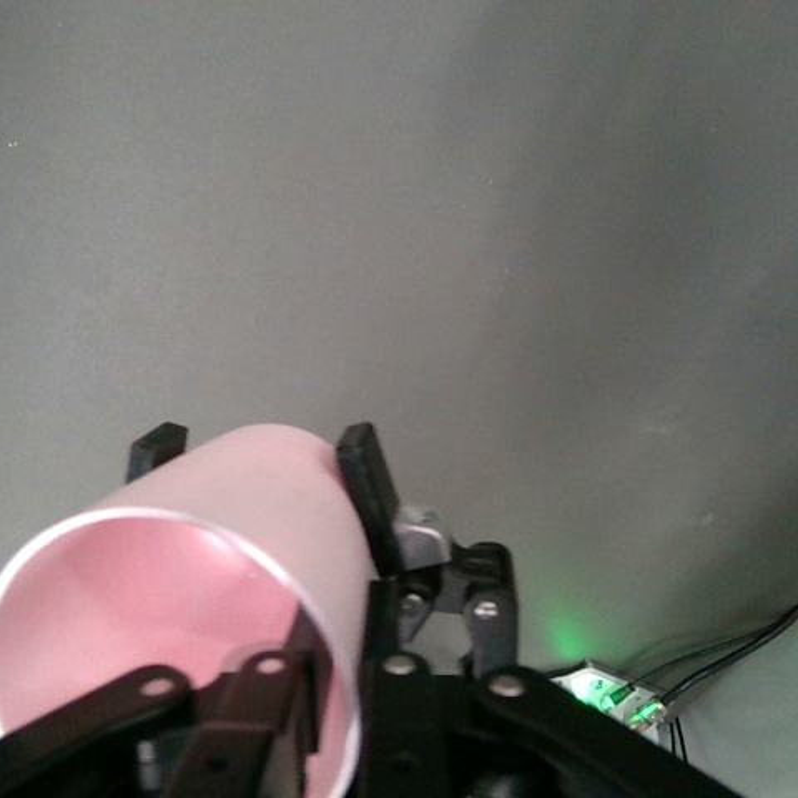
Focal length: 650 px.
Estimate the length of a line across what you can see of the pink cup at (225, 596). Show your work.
Actual size ≈ 7.7 cm
Endpoints: (14, 555), (363, 624)
Apparent size = √((363 - 14)² + (624 - 555)²) = 356 px
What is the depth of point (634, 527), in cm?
68.3
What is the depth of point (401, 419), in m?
0.60
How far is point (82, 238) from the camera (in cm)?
49.5
